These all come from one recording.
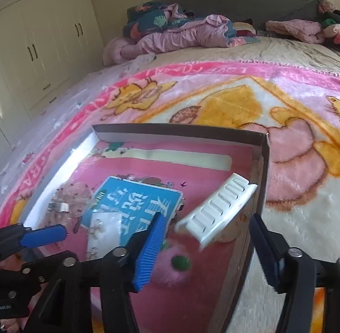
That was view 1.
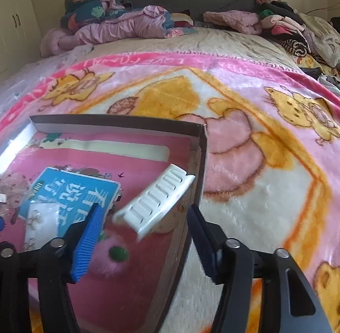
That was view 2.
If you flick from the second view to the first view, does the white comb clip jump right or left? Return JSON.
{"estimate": "right"}
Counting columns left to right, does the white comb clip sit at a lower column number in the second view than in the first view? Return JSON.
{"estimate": "yes"}
